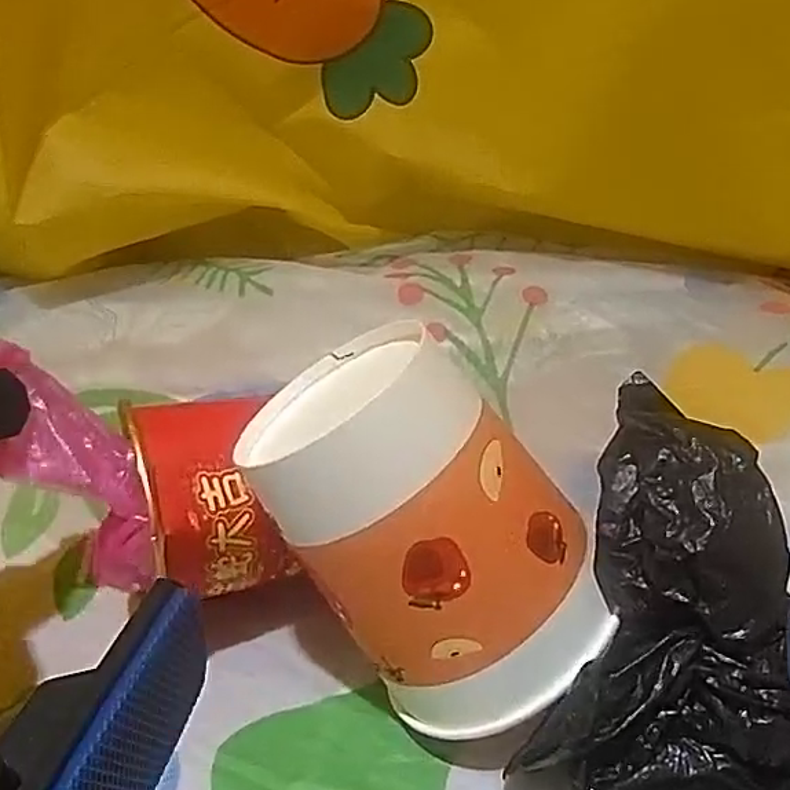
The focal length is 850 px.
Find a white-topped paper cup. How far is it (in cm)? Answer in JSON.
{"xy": [410, 503], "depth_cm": 17.0}
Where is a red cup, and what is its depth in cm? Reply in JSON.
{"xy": [219, 545], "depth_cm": 20.3}
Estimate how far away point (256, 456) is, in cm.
17.1
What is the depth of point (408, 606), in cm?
17.2
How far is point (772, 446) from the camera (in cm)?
30.2
